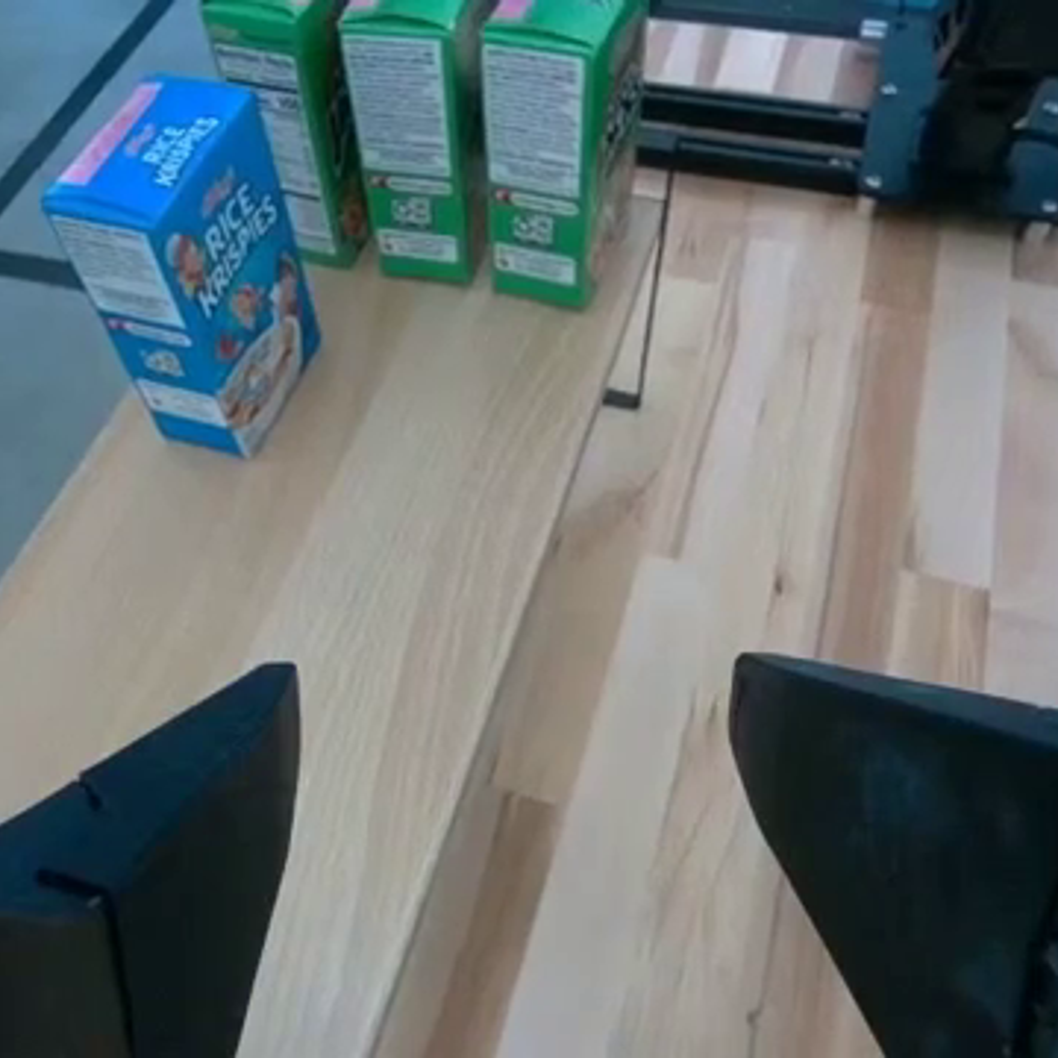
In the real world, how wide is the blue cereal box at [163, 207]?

0.076 metres

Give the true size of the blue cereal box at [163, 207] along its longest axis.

0.124 metres

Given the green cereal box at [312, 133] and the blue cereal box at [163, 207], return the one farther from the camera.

the green cereal box

